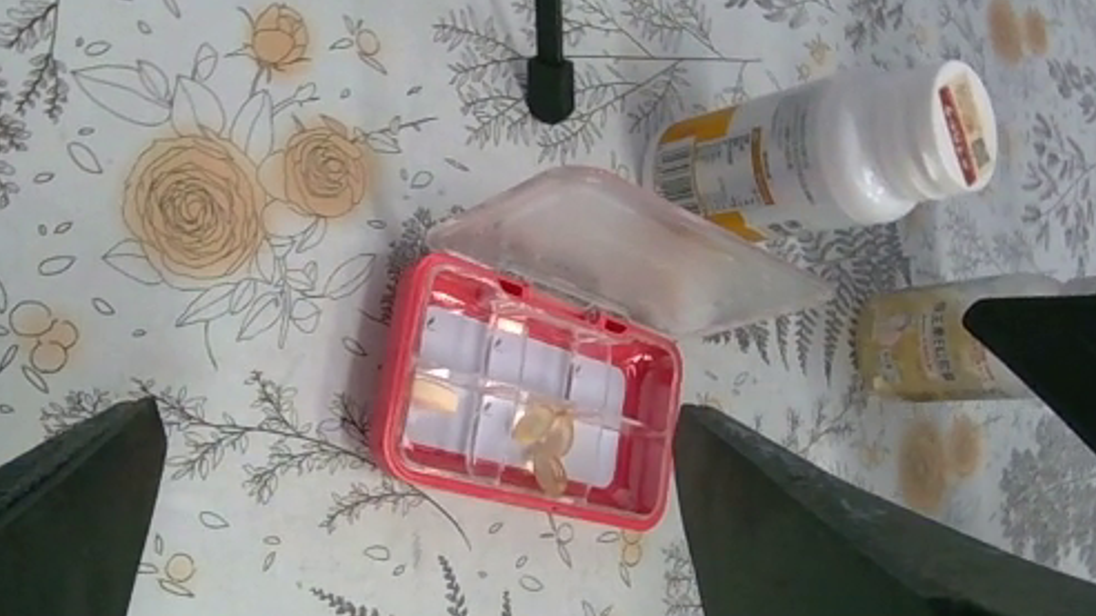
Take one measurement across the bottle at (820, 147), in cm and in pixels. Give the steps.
True span ≈ 4.5 cm
Edges: (811, 84), (832, 227)
Span in the image = sqrt((832 - 811)^2 + (227 - 84)^2) = 145 px
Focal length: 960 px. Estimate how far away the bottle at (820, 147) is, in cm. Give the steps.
Distance from the camera = focal length * true span / span in the image = 960 * 4.5 / 145 = 29.8 cm
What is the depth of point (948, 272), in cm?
47.7
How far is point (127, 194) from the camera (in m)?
0.242
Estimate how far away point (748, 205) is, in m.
0.318
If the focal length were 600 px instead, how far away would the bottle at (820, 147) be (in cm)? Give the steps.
Distance from the camera = focal length * true span / span in the image = 600 * 4.5 / 145 = 18.6 cm
